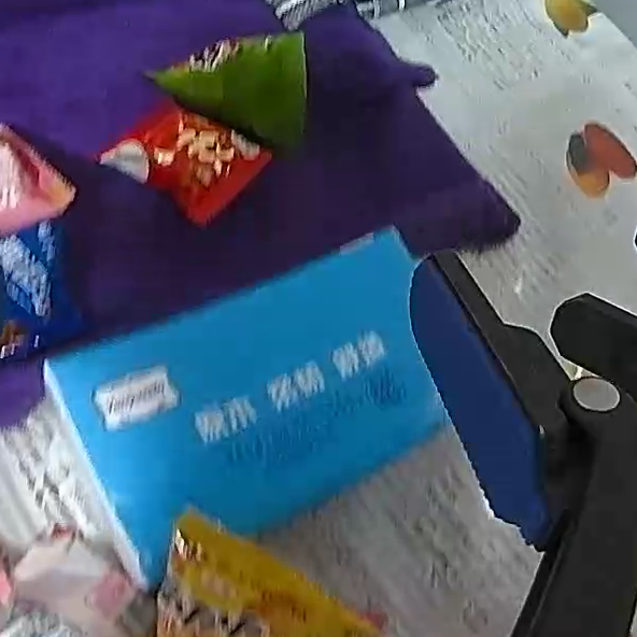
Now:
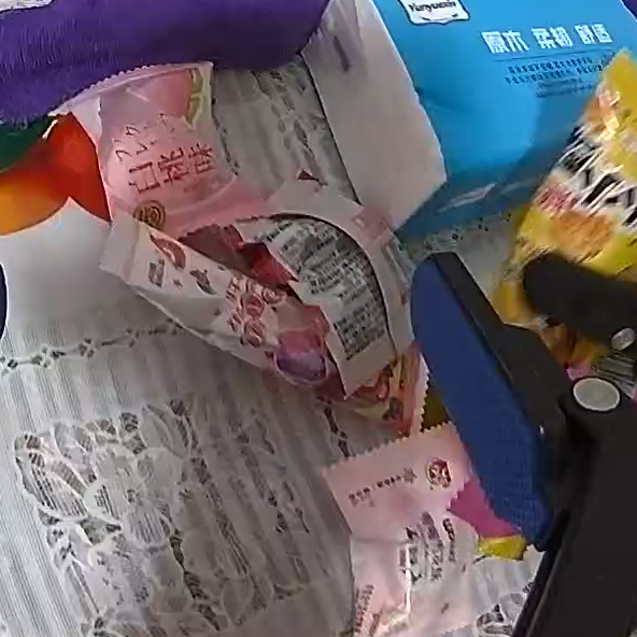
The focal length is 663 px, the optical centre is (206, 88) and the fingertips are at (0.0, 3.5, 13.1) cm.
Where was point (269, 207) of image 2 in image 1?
[11, 584]
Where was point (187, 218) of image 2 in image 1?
out of view
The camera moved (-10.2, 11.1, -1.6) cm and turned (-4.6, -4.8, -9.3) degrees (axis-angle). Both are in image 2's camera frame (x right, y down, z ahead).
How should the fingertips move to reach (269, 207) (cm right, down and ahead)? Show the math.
Same point in image 1: (11, 584)
Lens distortion: too large to triangulate
Depth ≈ 21.8 cm
Right of the camera = (x − centre x) × depth / focal length = (269 − 206) × 21.8 / 663 = 2.1 cm
Down from the camera = (y − centre y) × depth / focal length = (207 − 88) × 21.8 / 663 = 3.9 cm
From the fingertips = (right, down, depth) − fingertips = (2.1, 3.9, 21.8) − (0.0, 3.5, 13.1) = (2.1, 0.4, 8.7) cm
Between the fingers? no
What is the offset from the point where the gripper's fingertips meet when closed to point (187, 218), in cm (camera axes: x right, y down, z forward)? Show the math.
Same point in image 1: out of view, so can't triangulate
Depth ≈ 20.9 cm
Right of the camera = (x − centre x) × depth / focal length = (187 − 206) × 20.9 / 663 = -0.6 cm
Down from the camera = (y − centre y) × depth / focal length = (218 − 88) × 20.9 / 663 = 4.1 cm
From the fingertips = (right, down, depth) − fingertips = (-0.6, 4.1, 20.9) − (0.0, 3.5, 13.1) = (-0.6, 0.6, 7.8) cm
Between the fingers? no
